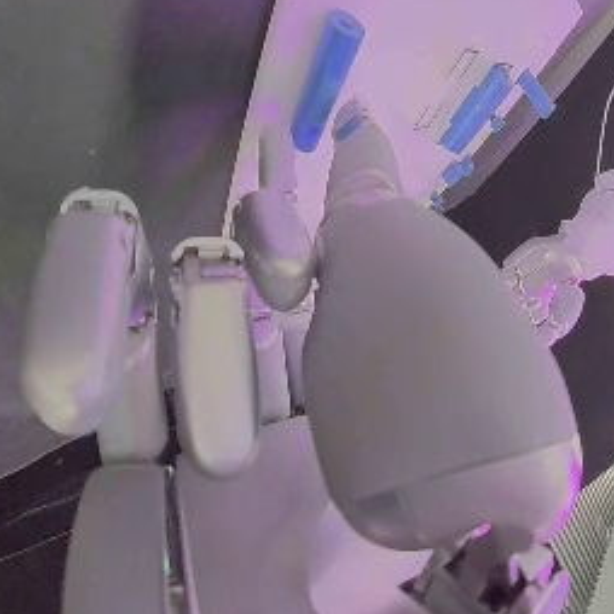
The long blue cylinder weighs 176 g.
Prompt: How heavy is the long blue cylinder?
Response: 176 g

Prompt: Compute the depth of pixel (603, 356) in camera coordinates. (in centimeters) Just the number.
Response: 82.1

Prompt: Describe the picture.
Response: A robot hand with jointed fingers reaches over a pale pink-tinted surface with several blue pieces on it, and another hand is partly visible at the right.

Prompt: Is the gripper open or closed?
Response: The hand's fingers are curled, but it is partly open.

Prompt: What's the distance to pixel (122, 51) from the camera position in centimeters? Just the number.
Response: 6.9

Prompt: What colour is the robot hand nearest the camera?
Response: Grey with a purplish tint

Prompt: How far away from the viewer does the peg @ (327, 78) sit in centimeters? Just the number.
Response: 10.2

